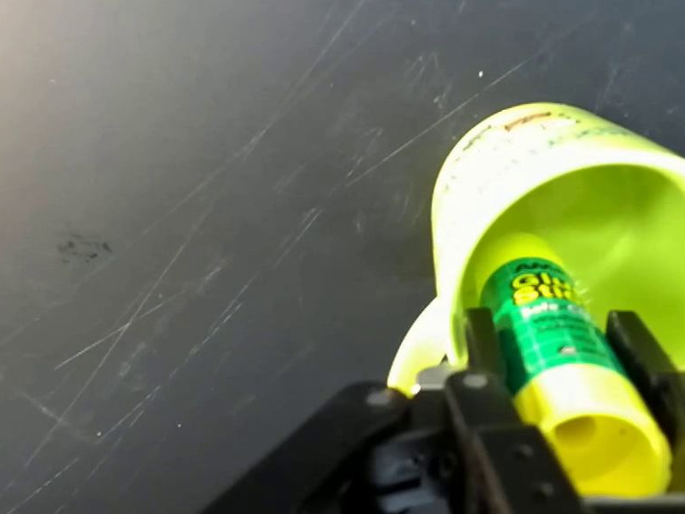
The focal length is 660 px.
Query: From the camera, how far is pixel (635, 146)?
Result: I'd estimate 6.1 in.
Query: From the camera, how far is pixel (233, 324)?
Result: I'd estimate 11.0 in.
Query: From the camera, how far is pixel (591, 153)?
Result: I'd estimate 5.9 in.
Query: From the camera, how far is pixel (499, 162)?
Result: I'd estimate 7.1 in.
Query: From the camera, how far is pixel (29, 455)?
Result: I'd estimate 12.3 in.
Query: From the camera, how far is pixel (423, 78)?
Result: I'd estimate 9.4 in.
